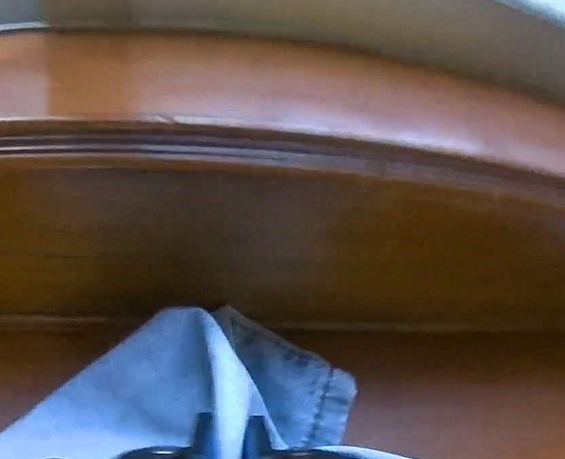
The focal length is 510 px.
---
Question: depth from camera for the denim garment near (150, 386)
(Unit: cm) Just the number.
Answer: 15.6

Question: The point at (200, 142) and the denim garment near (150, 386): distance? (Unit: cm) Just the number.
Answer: 8.3

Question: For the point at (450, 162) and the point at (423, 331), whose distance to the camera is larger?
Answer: point at (423, 331)

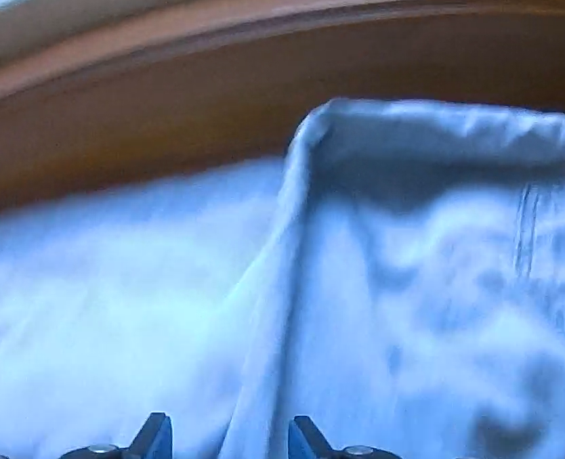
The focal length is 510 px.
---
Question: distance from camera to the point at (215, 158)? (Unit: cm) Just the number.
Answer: 38.4

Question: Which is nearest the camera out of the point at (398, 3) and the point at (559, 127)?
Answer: point at (559, 127)

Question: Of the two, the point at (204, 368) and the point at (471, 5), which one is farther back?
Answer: point at (471, 5)

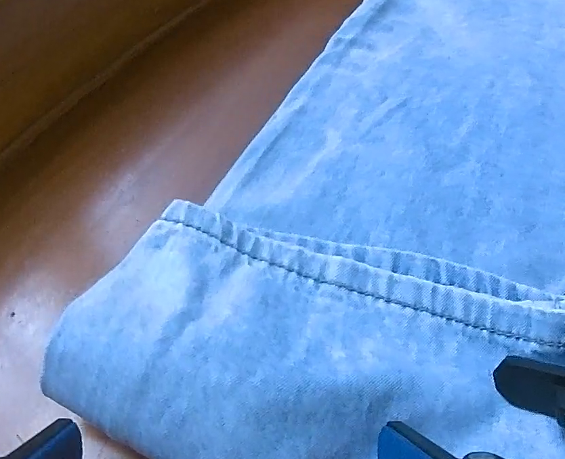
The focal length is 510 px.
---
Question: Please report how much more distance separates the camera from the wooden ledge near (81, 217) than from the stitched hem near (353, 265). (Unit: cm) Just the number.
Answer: 4.0

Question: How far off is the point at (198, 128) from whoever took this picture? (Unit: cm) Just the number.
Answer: 25.5

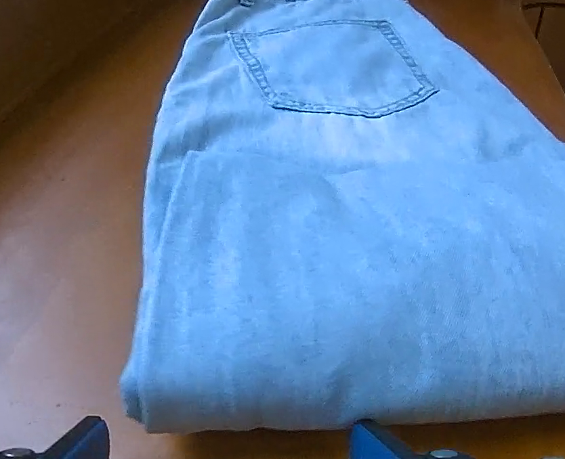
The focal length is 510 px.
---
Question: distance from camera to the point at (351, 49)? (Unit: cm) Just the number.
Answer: 33.6

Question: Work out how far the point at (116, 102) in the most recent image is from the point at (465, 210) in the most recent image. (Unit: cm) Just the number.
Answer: 24.2

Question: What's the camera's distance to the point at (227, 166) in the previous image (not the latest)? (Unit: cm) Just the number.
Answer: 23.6

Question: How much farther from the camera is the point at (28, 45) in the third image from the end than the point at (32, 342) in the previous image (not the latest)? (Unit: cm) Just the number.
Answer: 23.8

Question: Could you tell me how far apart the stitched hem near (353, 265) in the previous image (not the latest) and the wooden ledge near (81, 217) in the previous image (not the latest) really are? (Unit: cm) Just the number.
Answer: 12.3

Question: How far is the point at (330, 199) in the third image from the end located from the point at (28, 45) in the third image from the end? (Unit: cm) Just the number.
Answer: 32.7

